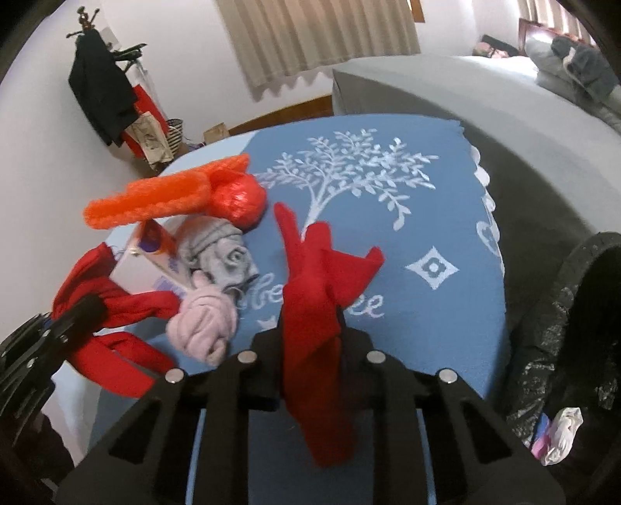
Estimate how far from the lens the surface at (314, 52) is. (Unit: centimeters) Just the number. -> 138.3
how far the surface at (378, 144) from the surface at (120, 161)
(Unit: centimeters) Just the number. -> 164.2
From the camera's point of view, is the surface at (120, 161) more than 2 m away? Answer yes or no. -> no
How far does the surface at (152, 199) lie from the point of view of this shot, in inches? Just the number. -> 4.5
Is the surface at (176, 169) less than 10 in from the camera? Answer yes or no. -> no
